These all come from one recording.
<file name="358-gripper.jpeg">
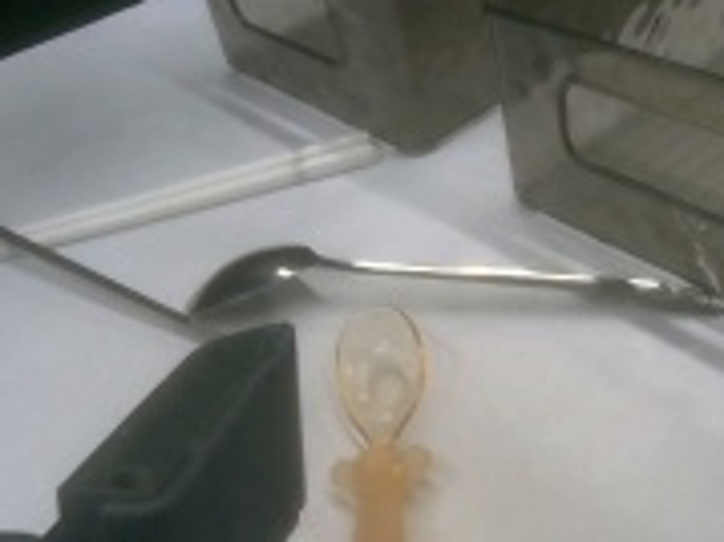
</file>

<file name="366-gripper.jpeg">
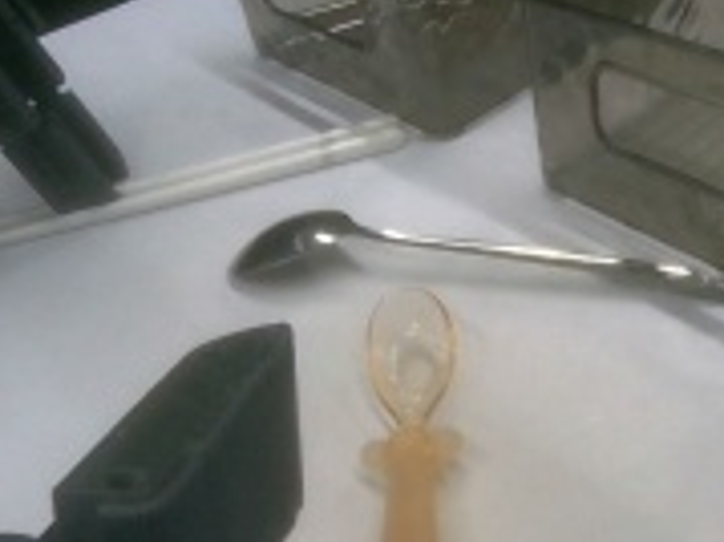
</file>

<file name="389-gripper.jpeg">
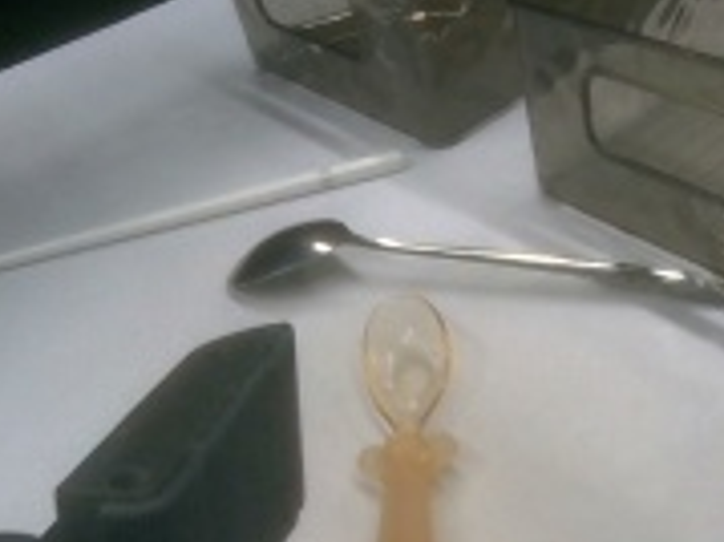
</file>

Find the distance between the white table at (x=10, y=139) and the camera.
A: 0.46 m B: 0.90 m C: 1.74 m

A

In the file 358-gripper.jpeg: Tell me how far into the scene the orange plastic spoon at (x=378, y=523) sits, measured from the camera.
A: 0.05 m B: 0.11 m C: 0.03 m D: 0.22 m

D

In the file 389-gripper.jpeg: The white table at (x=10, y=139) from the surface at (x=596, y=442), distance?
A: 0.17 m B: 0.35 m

B

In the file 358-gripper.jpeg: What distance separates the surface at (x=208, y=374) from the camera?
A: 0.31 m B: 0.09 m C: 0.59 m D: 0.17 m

B

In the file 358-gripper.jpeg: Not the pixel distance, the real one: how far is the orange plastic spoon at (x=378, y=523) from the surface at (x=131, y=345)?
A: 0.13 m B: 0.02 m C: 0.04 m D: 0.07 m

A

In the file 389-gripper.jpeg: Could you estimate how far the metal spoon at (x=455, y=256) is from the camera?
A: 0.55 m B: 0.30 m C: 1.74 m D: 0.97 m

B

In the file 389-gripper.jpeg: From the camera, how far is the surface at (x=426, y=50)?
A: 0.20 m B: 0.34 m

B

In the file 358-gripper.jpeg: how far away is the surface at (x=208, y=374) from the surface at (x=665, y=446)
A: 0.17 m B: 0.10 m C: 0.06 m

A

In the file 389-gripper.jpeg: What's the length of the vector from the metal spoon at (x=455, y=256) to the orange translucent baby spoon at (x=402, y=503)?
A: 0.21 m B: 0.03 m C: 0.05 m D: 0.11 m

D

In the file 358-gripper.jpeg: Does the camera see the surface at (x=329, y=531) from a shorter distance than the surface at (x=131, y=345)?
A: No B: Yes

B

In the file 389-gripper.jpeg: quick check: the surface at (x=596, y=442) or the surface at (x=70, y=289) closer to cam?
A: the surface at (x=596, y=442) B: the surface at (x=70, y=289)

A

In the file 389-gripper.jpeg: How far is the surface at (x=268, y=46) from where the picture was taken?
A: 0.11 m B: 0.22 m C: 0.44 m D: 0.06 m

C

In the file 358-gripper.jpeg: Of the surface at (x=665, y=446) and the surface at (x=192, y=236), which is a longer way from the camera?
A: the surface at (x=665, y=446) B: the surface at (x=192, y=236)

B

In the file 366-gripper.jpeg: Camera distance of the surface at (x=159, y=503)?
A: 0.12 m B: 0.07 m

B

